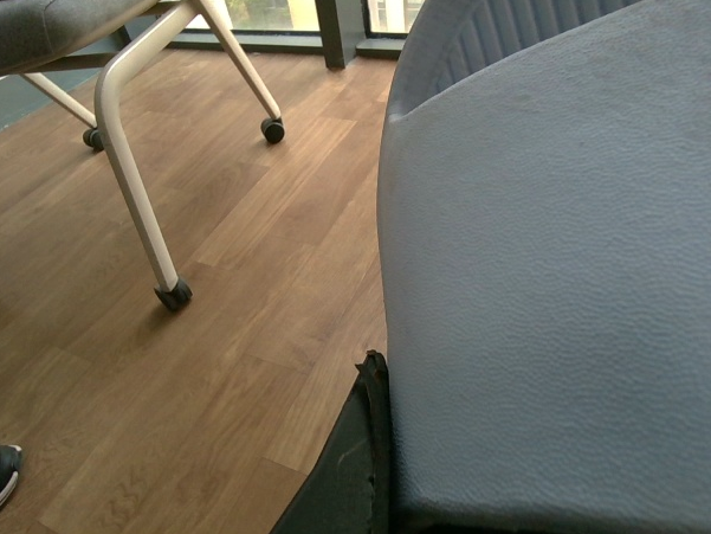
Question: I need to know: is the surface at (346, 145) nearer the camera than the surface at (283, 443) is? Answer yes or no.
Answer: No

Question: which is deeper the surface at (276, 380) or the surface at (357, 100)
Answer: surface at (357, 100)

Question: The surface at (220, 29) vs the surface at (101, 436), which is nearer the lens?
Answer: surface at (101, 436)

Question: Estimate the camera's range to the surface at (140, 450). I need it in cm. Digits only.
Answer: 61.1

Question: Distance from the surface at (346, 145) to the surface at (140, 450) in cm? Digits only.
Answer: 75.2

